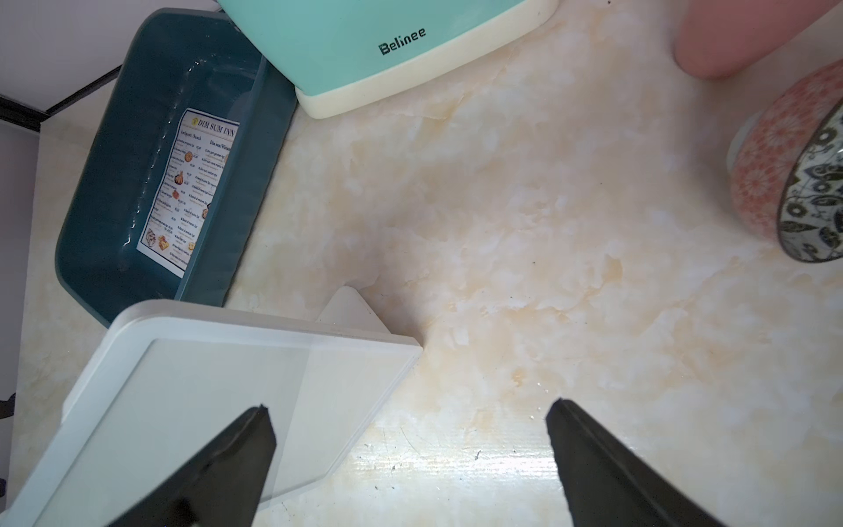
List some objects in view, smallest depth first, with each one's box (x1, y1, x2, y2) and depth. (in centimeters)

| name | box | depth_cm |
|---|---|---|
| mint green toaster | [219, 0, 559, 118] | 27.6 |
| dark teal plastic bin | [55, 9, 296, 326] | 41.9 |

